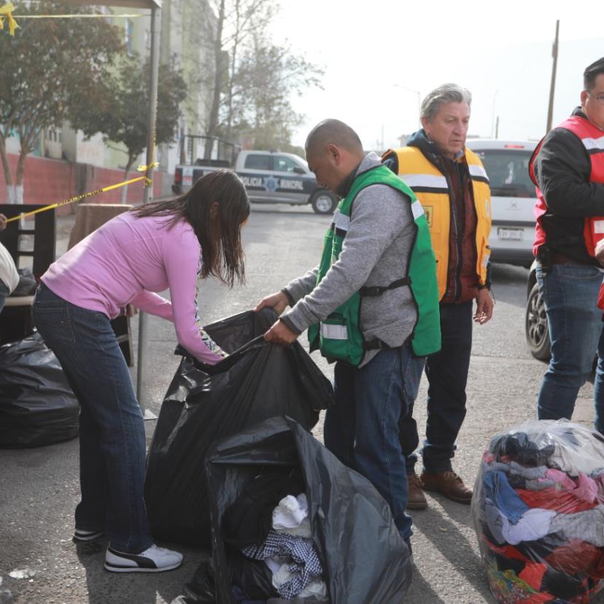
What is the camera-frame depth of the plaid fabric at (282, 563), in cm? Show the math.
Opposite edges: (242, 553), (317, 553)
Real size parallel to the image plane: about 23.2 cm
Size in the image = 317 - 242 = 75 px
Focal length: about 880 px
Depth = focal length * real size / size in the image = 880 * 23.2 / 75 = 272.2 cm
